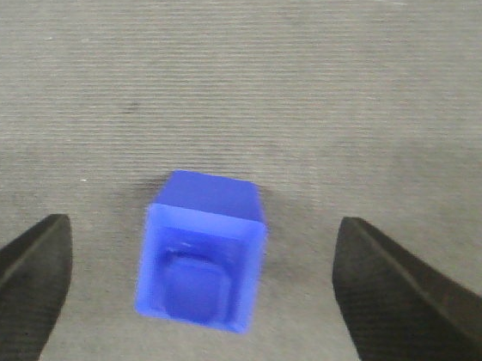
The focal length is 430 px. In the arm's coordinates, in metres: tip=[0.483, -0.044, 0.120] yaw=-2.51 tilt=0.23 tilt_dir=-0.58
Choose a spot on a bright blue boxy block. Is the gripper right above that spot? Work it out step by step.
Bright blue boxy block: at (204, 231)
Spot straight below the gripper: (214, 203)
Error right in the image: about -0.003 m
Error up in the image: about -0.009 m
Image right, in the arm's axes = (cos(yaw), sin(yaw)) = (cos(-2.51), sin(-2.51)) = (-0.807, -0.590)
Image up, in the arm's axes = (-sin(yaw), cos(yaw)) = (0.590, -0.807)
Move = error right * image right + error up * image up = -0.003 * (-0.807, -0.590) + (-0.009) * (0.590, -0.807) = (-0.003, 0.009) m
New position = tip + move = (0.483, -0.044) + (-0.003, 0.009) = (0.480, -0.035) m
Distance to move = sqrt((-0.003)^2 + 0.009^2) = 0.009 m
Lined up (within 0.02 m)? 0.009 < 0.02, so yes
